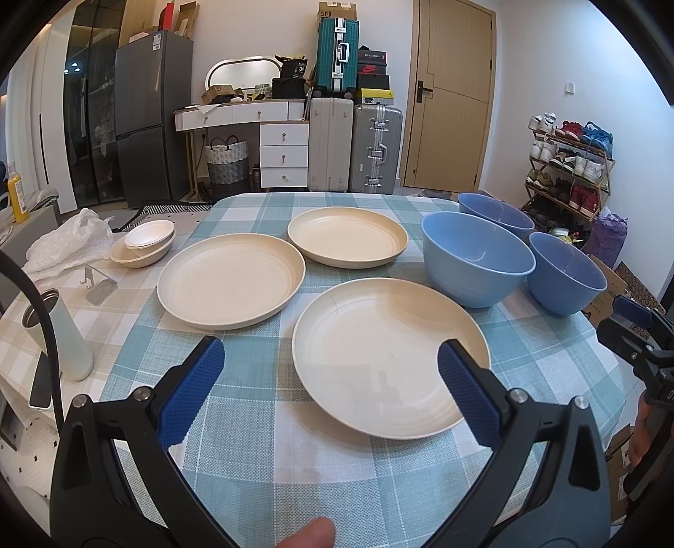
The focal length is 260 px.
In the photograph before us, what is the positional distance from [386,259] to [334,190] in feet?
6.715

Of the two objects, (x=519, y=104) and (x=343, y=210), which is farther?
(x=519, y=104)

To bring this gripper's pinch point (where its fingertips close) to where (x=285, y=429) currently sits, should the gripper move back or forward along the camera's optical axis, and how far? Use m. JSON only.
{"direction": "forward", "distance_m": 0.086}

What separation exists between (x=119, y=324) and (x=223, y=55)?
2747 millimetres

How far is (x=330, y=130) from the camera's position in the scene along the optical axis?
2.051 m

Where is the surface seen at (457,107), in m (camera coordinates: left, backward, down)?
(-1.580, -2.479, -1.936)

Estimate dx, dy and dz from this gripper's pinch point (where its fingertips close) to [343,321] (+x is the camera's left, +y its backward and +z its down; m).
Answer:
(-0.019, -0.205, 0.042)

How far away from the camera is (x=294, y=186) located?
2.341m

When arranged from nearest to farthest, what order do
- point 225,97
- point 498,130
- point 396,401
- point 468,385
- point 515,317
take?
point 468,385
point 396,401
point 515,317
point 225,97
point 498,130

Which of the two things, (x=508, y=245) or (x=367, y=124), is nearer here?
(x=508, y=245)

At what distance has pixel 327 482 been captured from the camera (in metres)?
0.171

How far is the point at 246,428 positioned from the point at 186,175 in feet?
9.201

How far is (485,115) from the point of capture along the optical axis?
8.266ft

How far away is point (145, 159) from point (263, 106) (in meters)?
1.236

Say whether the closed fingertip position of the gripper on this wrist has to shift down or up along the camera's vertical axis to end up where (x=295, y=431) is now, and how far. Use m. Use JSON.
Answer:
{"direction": "down", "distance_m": 0.131}

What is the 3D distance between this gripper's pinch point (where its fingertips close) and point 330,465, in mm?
163

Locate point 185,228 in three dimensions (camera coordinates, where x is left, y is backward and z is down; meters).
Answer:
(1.184, -1.862, -0.287)

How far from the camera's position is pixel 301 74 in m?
1.860

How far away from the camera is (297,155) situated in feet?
7.113

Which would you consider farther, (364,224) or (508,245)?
(364,224)

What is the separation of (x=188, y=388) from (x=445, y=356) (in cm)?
10.7

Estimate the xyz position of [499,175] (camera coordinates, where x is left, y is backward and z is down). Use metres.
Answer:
(-2.181, -2.653, -1.139)

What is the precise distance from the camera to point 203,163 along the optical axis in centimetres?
244.7

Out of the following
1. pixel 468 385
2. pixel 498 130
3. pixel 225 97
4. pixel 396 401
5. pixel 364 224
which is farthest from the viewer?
pixel 498 130

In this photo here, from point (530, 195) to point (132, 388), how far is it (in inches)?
117.27

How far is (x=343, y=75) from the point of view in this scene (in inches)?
72.00

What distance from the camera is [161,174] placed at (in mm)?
1946
